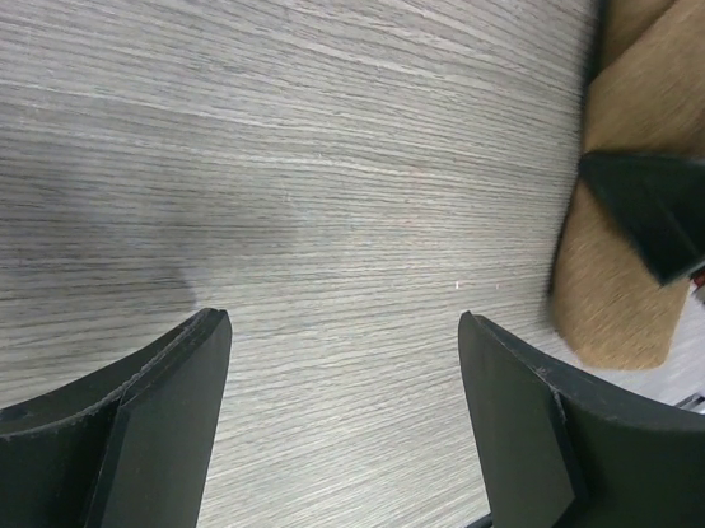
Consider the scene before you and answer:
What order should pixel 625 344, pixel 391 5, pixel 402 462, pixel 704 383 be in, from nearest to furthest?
1. pixel 391 5
2. pixel 402 462
3. pixel 625 344
4. pixel 704 383

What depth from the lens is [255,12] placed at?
0.142m

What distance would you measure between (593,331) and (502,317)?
2.37 inches

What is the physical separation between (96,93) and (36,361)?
73mm

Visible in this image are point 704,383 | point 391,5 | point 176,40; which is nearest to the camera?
point 176,40

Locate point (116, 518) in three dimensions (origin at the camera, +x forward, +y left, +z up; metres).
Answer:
(0.077, 0.037, -0.040)

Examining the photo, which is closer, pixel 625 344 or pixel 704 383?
pixel 625 344

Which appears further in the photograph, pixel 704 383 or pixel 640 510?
pixel 704 383

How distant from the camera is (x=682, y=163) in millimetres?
234

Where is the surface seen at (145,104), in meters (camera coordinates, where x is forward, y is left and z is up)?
(0.132, 0.055, 0.042)

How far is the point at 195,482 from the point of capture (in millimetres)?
116

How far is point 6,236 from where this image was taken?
12.1 cm

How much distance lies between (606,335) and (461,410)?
96 millimetres

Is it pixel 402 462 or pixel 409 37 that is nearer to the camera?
pixel 409 37

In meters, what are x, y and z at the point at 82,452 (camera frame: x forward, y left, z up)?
(0.067, 0.036, -0.025)

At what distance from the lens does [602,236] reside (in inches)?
10.79

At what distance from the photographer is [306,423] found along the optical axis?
20.6 cm

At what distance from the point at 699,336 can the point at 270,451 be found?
56.9 cm

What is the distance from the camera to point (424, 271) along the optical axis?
223 millimetres

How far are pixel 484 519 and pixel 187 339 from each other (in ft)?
1.018

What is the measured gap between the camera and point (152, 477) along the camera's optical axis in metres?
0.091

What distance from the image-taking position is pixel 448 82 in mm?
198

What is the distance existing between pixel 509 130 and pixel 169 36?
0.520ft
